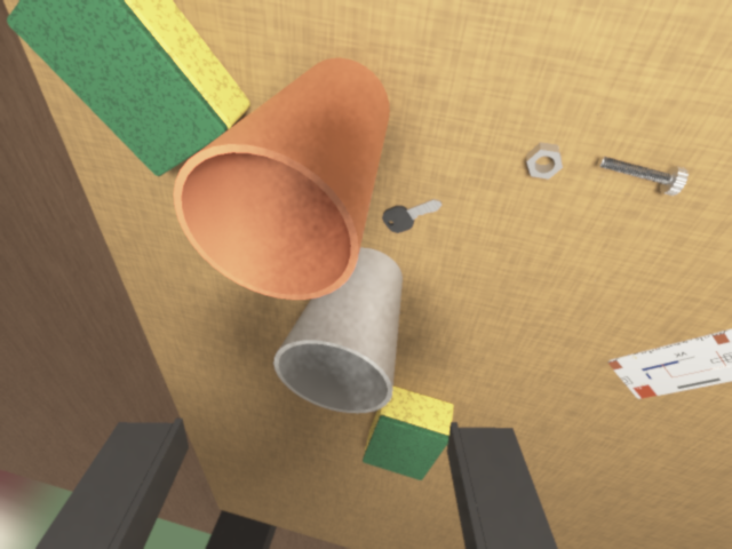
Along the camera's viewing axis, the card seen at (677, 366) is 0.33 meters out.
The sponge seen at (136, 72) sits 0.23 meters from the camera.
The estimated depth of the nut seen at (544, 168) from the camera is 0.25 meters.
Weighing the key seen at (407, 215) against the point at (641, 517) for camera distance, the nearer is the key seen at (407, 215).
